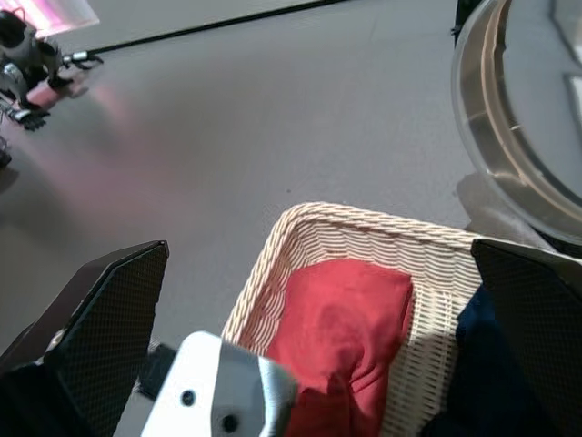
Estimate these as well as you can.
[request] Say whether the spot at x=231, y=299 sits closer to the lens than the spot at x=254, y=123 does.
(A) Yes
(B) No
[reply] A
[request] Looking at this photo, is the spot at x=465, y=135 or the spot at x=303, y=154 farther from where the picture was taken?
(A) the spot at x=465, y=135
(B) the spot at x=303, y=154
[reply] B
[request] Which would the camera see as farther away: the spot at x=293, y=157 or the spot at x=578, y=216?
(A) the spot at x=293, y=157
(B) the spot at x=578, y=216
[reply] A
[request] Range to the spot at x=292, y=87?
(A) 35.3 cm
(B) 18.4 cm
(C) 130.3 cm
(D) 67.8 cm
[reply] C
